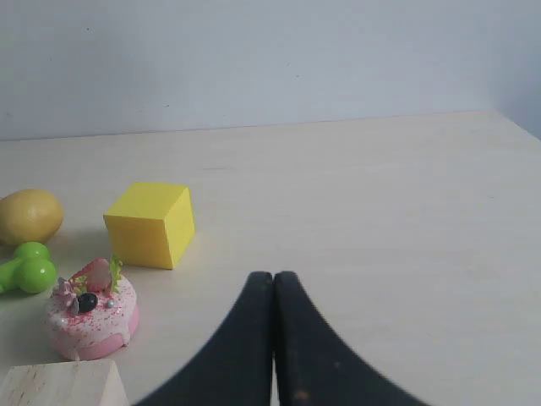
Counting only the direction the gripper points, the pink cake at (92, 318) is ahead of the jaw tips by 14.8 centimetres.
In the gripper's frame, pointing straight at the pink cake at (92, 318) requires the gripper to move down.
